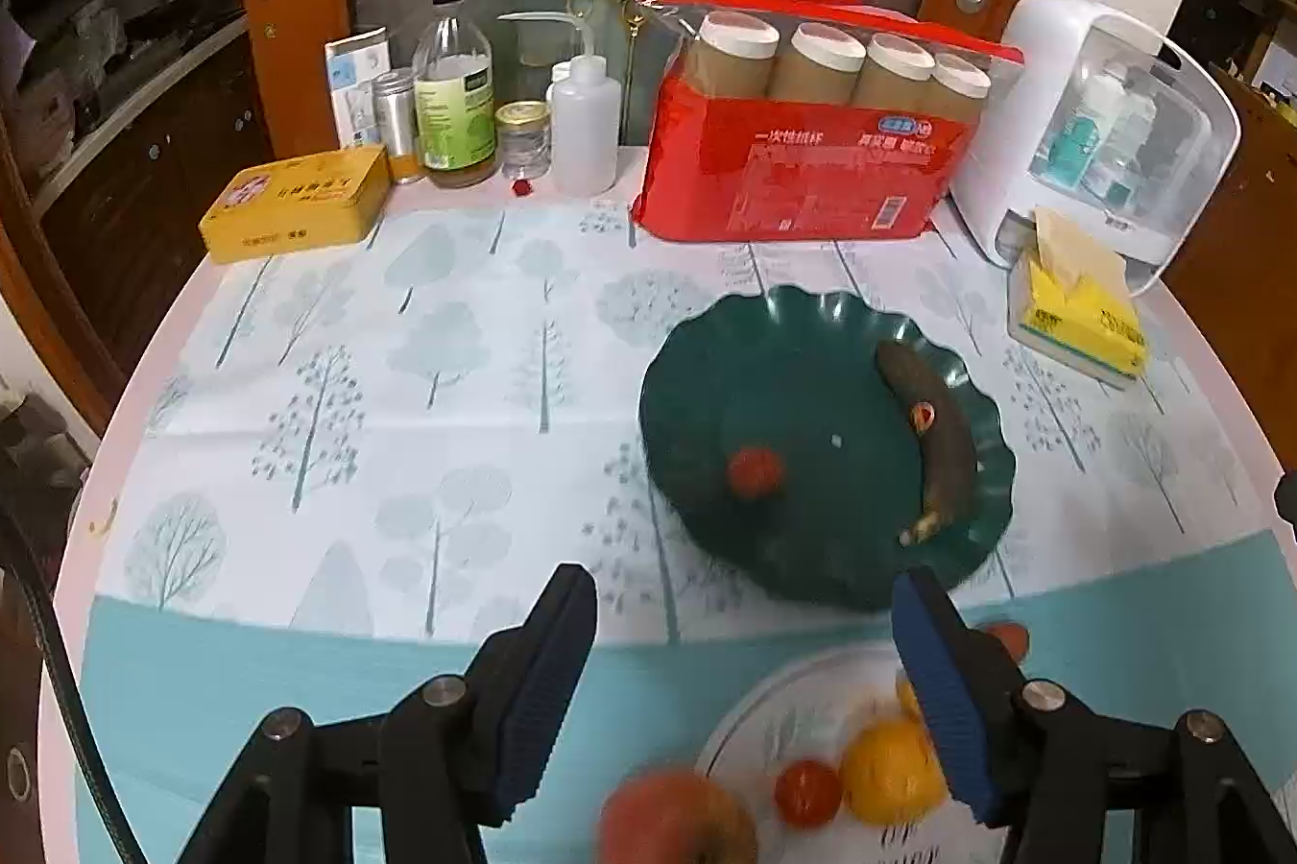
Would the gripper need to open wider for the red apple than for the dark green scalloped plate seen at column 818, row 373?
A) no B) yes
A)
If the items were listed from top to bottom as they appear in the image, would the blackened banana come after the red apple?
A) no B) yes
A)
Would the red apple take up less room on the table than the dark green scalloped plate seen at column 818, row 373?
A) no B) yes
B)
Which image direction, left or right, takes a centred tool toward the white storage box seen at column 1096, row 133?
A) left B) right
B)
If the red apple tows the blackened banana behind it, which way is the pair heading in the image, right or left?
A) left B) right
A)
To make 'the red apple is ___ the camera than the yellow tissue pack' false, which would you put in the blank, farther from or closer to?
A) closer to B) farther from
B)
